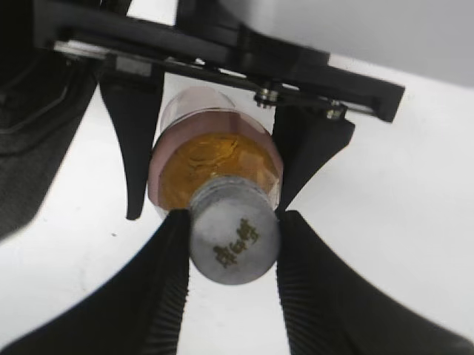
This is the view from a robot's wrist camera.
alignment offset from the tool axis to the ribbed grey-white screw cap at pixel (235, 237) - 0.0 inches to the left / 0.3 inches up
